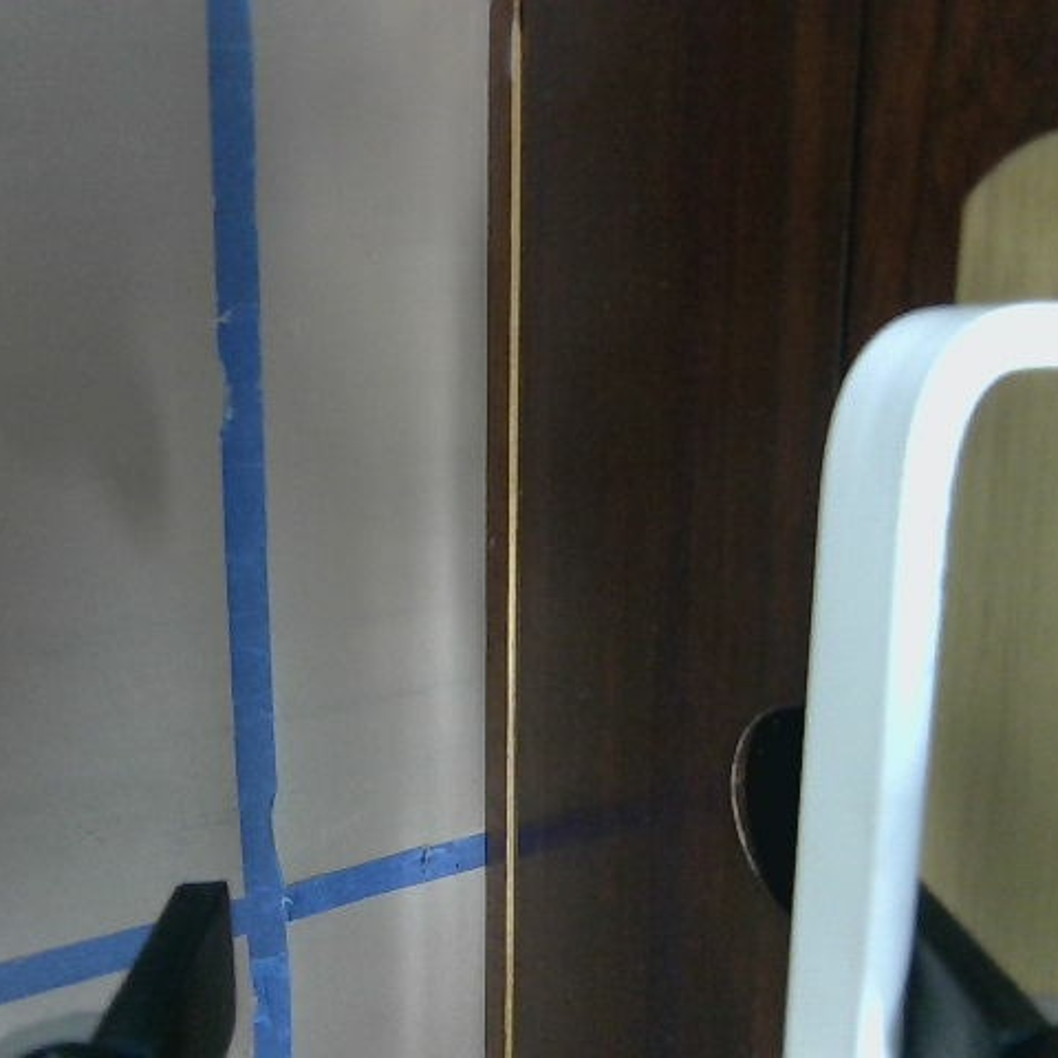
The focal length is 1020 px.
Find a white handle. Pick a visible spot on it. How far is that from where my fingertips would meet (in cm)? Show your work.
Where the fingertips would meet: pixel (537, 899), depth ≈ 16.0 cm
White handle: pixel (920, 380), depth ≈ 11.0 cm
Forward = object depth - fingertip depth = 11.0 - 16.0 = -5.0 cm
Right of the fingertips ≈ 3.7 cm
Down from the fingertips ≈ -7.4 cm
Distance = sqrt(forward^2 + right^2 + down^2) = sqrt((-5.0)^2 + 3.7^2 + (-7.4)^2) = 9.7 cm
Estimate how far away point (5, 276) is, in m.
0.21
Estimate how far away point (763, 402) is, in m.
0.18
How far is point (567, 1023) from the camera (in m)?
0.26
